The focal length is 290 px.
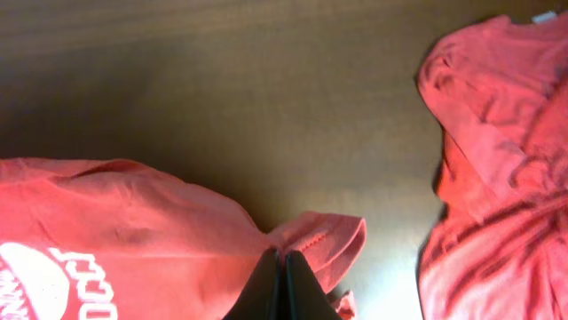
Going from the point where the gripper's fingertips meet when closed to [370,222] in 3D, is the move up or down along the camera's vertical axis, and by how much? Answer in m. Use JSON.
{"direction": "down", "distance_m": 0.057}

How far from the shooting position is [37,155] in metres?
0.437

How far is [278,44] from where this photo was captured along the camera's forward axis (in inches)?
17.52

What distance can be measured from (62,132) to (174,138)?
176 mm

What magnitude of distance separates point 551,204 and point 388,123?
252 mm

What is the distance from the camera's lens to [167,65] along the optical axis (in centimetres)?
44.6

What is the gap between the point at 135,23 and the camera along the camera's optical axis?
45.3 cm

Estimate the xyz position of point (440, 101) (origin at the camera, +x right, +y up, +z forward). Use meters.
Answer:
(0.236, 0.085, 0.425)

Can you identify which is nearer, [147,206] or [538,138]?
[147,206]

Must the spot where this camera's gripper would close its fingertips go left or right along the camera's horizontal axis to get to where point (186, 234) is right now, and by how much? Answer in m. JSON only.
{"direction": "left", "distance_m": 0.084}

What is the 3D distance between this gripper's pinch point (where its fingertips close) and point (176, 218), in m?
0.190

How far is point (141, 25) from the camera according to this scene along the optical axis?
0.453m

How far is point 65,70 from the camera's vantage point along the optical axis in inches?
17.67

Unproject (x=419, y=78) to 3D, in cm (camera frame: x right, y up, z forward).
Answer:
(20.8, 12.2, 43.2)

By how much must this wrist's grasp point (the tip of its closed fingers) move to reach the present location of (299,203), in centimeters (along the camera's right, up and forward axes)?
(2.7, -2.9, 32.7)

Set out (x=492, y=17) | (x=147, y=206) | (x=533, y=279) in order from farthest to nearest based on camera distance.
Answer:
(x=492, y=17)
(x=533, y=279)
(x=147, y=206)

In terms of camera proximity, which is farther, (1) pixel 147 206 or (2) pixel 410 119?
(2) pixel 410 119

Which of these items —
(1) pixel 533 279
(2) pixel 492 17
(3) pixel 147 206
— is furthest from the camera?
(2) pixel 492 17

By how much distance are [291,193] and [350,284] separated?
0.504 ft

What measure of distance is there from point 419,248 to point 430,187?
9.0 cm

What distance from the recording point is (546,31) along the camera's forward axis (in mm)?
436

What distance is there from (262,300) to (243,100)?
0.399 meters

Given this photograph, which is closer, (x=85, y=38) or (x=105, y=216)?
(x=105, y=216)

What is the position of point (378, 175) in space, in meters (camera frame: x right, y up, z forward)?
(0.143, -0.024, 0.423)

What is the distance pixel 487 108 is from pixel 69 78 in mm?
641

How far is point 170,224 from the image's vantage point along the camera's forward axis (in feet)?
0.849

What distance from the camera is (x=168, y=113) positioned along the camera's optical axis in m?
0.439
